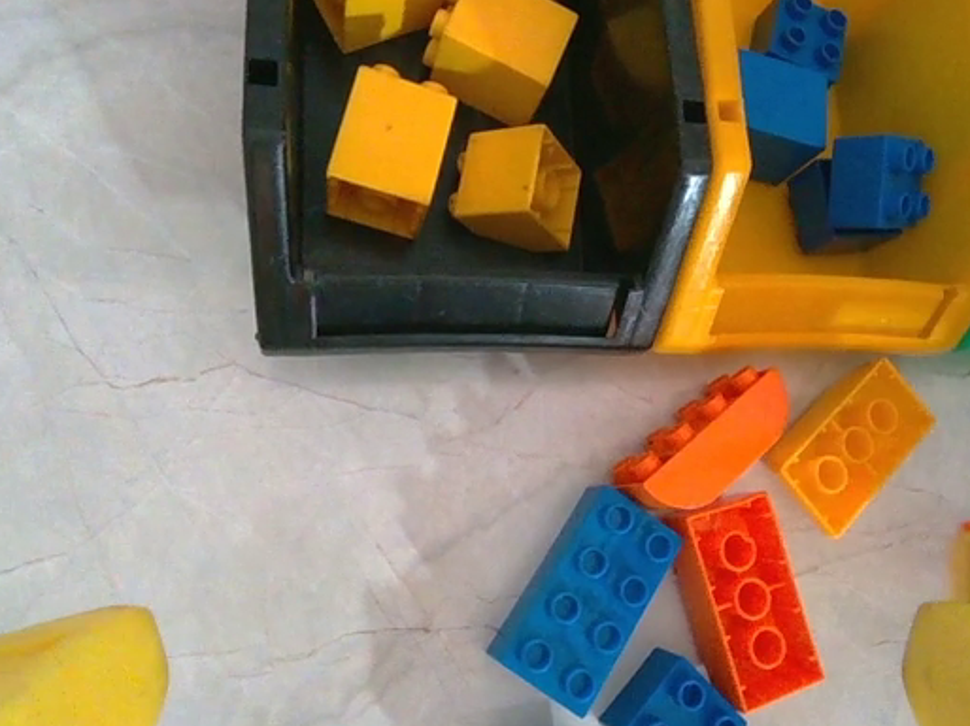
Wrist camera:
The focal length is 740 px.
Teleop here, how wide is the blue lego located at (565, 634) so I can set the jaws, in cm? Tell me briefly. The blue lego located at (565, 634) measures 3.4 cm across.
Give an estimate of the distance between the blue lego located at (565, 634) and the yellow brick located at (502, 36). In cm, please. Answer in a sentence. A string stretched from the blue lego located at (565, 634) to the yellow brick located at (502, 36) would measure 19.1 cm.
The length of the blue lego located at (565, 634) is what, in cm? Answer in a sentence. End to end, the blue lego located at (565, 634) spans about 6.3 cm.
